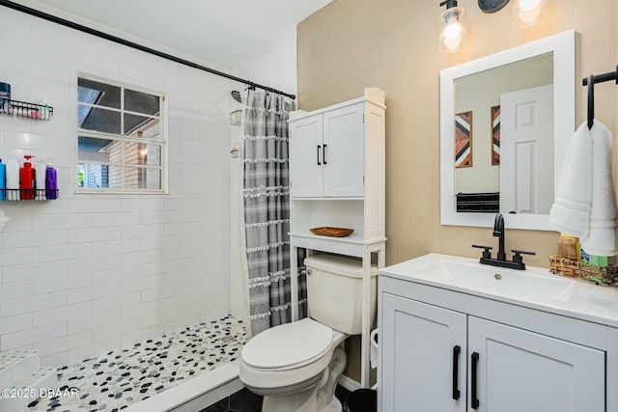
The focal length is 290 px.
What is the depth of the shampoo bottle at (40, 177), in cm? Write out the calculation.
Endpoints: (40, 159), (40, 199)
Physical size ≈ 26.8 cm
Size in the image = 199 − 159 = 40 px
Depth = focal length × physical size / size in the image = 290 × 26.8 / 40 = 194.3 cm
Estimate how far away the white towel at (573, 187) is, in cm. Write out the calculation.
Endpoints: (583, 123), (569, 236)
Physical size ≈ 37.0 cm
Size in the image = √((583 − 569)² + (236 − 123)²) = 114 px
Depth = focal length × physical size / size in the image = 290 × 37.0 / 114 = 94.1 cm
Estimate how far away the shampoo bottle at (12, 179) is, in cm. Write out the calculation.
Endpoints: (12, 158), (12, 199)
Physical size ≈ 26.1 cm
Size in the image = 199 − 158 = 41 px
Depth = focal length × physical size / size in the image = 290 × 26.1 / 41 = 184.6 cm
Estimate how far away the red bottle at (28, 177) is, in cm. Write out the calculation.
Endpoints: (26, 155), (27, 200)
Physical size ≈ 29.5 cm
Size in the image = √((27 − 26)² + (200 − 155)²) = 45 px
Depth = focal length × physical size / size in the image = 290 × 29.5 / 45 = 190.1 cm
